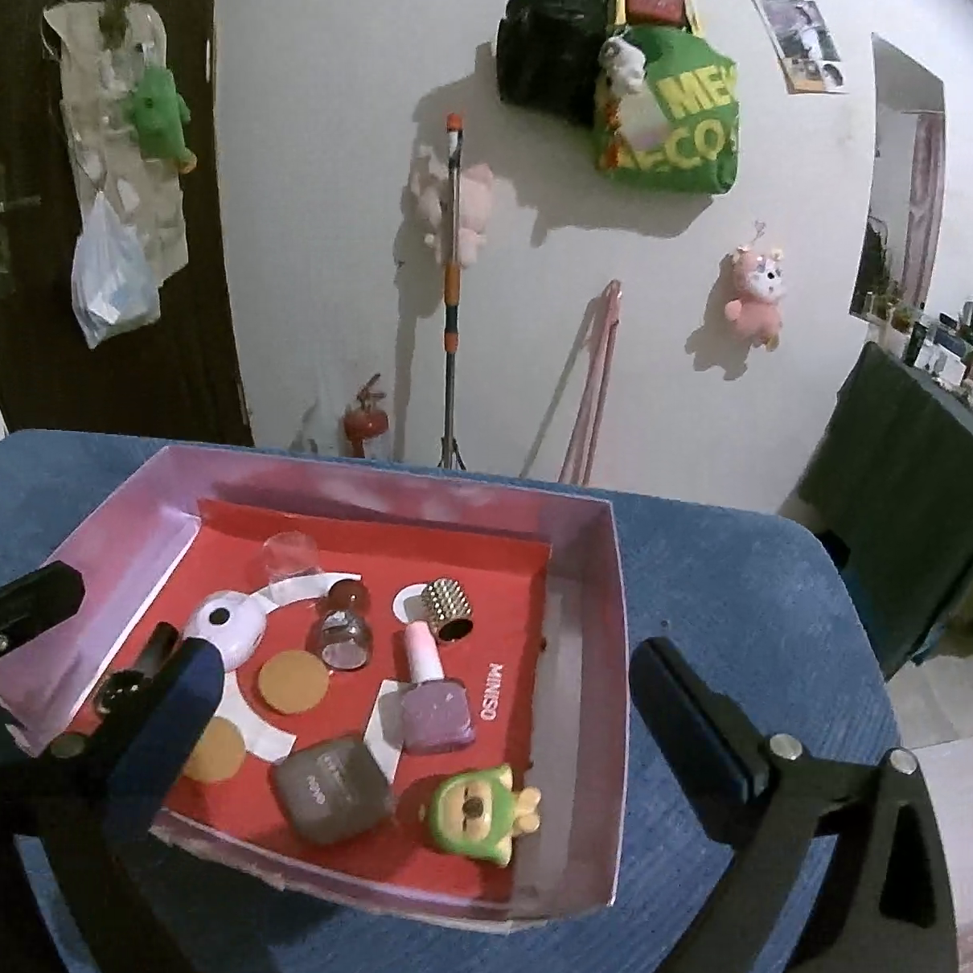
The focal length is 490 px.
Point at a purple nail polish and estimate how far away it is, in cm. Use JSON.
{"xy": [433, 706], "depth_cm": 22.7}
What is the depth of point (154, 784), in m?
0.07
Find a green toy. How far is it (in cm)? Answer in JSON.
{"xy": [478, 814], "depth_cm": 17.0}
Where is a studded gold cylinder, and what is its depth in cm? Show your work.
Pixel: (447, 604)
Opposite edges: (438, 579), (457, 639)
Apparent size = √((457 − 438)² + (639 − 579)²) = 63 px
Physical size ≈ 3.7 cm
Distance from the camera = focal length × physical size ÷ apparent size = 490 × 3.7 ÷ 63 = 28.8 cm
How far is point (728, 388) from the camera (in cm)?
112.3
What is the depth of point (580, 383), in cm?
123.9
